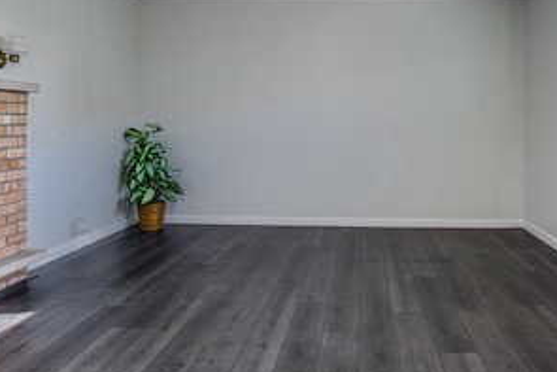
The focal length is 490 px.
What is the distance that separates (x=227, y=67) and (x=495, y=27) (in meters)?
2.93

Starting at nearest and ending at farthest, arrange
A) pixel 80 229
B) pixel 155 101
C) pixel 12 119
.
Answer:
pixel 12 119
pixel 80 229
pixel 155 101

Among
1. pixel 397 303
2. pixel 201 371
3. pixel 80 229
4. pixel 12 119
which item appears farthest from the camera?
pixel 80 229

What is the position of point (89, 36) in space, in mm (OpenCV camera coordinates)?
(-1717, -1412, 4665)

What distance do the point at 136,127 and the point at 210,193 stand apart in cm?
109

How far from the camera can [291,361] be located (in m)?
2.41

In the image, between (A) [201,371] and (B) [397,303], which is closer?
(A) [201,371]

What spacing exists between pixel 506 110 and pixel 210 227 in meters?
3.38

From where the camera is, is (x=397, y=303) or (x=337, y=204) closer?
(x=397, y=303)

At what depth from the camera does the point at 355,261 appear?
3.97 metres

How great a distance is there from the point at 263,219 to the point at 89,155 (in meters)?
1.84

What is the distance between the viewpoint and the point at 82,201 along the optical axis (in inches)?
185

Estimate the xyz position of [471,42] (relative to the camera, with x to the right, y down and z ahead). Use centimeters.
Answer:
(207, -153, 487)

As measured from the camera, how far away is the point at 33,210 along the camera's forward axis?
161 inches

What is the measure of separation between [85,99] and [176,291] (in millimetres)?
2223

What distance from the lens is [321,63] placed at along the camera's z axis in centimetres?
519

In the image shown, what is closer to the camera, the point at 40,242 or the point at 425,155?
the point at 40,242

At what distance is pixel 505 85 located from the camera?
16.0ft

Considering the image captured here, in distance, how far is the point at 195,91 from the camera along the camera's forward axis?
5490mm

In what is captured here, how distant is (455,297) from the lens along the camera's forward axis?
3.11 metres

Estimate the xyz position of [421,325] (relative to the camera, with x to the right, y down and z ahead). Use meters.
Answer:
(0.80, 0.74, 2.72)

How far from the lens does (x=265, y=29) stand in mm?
5259

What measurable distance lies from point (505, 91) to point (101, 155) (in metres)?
4.14
